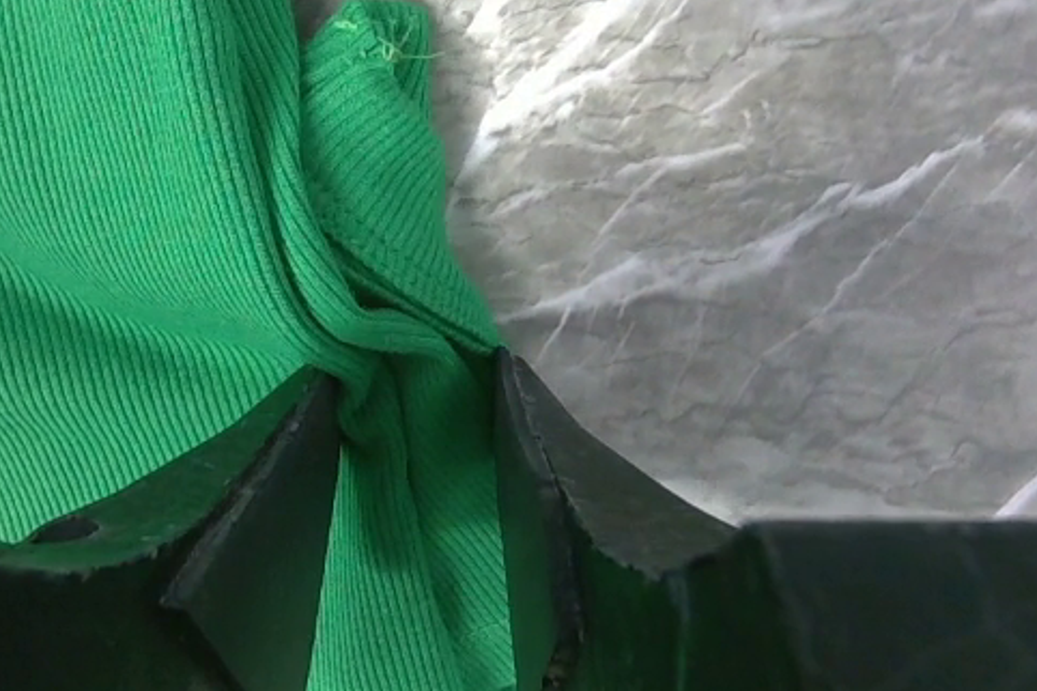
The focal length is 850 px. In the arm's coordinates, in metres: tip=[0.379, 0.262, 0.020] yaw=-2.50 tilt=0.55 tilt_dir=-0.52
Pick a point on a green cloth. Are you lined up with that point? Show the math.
Green cloth: at (67, 203)
Where the gripper would land: (414, 373)
Error right in the image ~ -0.049 m
Error up in the image ~ 0.034 m
Image right, in the arm's axes = (cos(yaw), sin(yaw)) = (cos(-2.50), sin(-2.50)) = (-0.801, -0.598)
Image up, in the arm's axes = (-sin(yaw), cos(yaw)) = (0.598, -0.801)
Move = error right * image right + error up * image up = -0.049 * (-0.801, -0.598) + 0.034 * (0.598, -0.801) = (0.060, 0.002) m
Goal = tip + move = (0.379, 0.262) + (0.060, 0.002) = (0.439, 0.264) m
Length of the move = sqrt(0.060**2 + 0.002**2) = 0.060 m
Lined up (within 0.02 m)? 0.060 >= 0.02, so no
